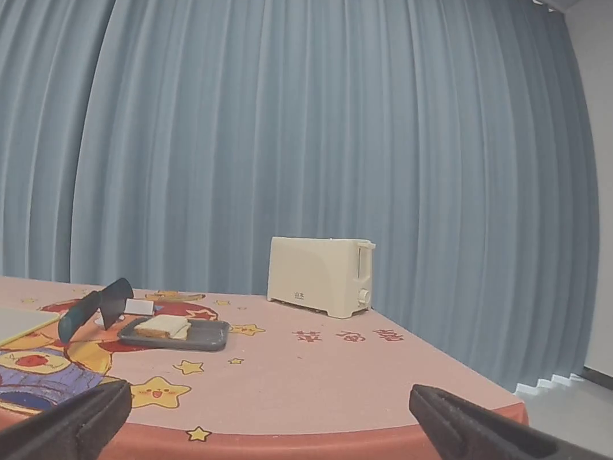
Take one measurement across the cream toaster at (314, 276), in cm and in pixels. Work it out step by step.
Actual span ≈ 23.8 cm
Opposite edges: (269, 273), (372, 280)
Span in the image = sqrt((372 - 269)^2 + (280 - 273)^2) = 103 px
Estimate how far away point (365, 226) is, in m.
1.324
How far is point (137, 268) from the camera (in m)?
1.266
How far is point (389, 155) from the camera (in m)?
1.313
